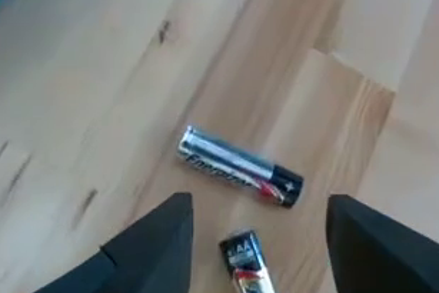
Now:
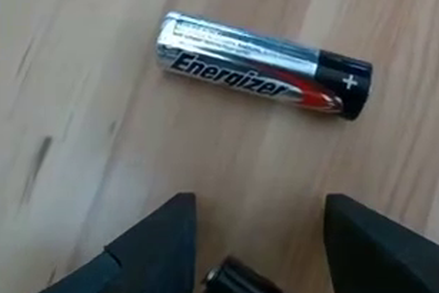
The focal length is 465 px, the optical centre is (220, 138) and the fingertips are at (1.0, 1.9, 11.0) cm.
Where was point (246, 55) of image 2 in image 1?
[232, 160]
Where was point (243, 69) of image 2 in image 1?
[228, 168]
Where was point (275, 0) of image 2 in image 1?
[249, 128]
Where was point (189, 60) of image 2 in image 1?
[196, 158]
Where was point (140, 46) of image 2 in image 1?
[162, 141]
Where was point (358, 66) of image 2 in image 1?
[295, 178]
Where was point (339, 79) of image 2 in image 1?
[283, 184]
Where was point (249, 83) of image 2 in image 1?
[229, 177]
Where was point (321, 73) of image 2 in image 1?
[273, 178]
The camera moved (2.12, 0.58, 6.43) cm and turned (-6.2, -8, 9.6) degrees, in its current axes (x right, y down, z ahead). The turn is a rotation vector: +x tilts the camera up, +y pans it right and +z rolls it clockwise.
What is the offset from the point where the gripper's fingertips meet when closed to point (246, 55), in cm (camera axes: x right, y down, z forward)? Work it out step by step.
Same point in image 1: (232, 160)
Lens distortion: small
With the camera's turn undone = (232, 160) rotated by (6.2, 8, -9.6) degrees = (297, 102)
Shift in x = 297 − 246 = 51 px
Pixels from centre = 297 − 220 = 77 px
Depth = (focal length × move right − pixels from centre × move ahead) ÷ shift = (465 × 2.12 − 77 × 6.43) ÷ 51 = (985.8 − 495.11) ÷ 51 = 490.69 ÷ 51 = 9.6 cm
Right of the camera = (x − centre x) × depth ÷ focal length = (246 − 220) × 9.6 ÷ 465 = 0.5 cm
Down from the camera = (y − centre y) × depth ÷ focal length = (55 − 138) × 9.6 ÷ 465 = -1.7 cm
From the fingertips = (right, down, depth) − fingertips = (0.5, -1.7, 9.6) − (1.0, 1.9, 11.0) = (-0.5, -3.6, -1.4) cm
Would closing now pinch that exact spot? no
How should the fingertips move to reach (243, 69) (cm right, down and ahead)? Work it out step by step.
Same point in image 1: (228, 168)
Lens distortion: small
With the camera's turn undone = (228, 168) rotated by (6.2, 8, -9.6) degrees = (294, 111)
Shift in x = 294 − 243 = 51 px
Pixels from centre = 294 − 220 = 74 px
Depth = (focal length × move right − pixels from centre × move ahead) ÷ shift = (465 × 2.12 − 74 × 6.43) ÷ 51 = (985.8 − 475.82) ÷ 51 = 509.98 ÷ 51 = 10.0 cm
Right of the camera = (x − centre x) × depth ÷ focal length = (243 − 220) × 10.0 ÷ 465 = 0.5 cm
Down from the camera = (y − centre y) × depth ÷ focal length = (69 − 138) × 10.0 ÷ 465 = -1.5 cm
From the fingertips = (right, down, depth) − fingertips = (0.5, -1.5, 10.0) − (1.0, 1.9, 11.0) = (-0.5, -3.4, -1.0) cm
Would closing now pinch that exact spot? no
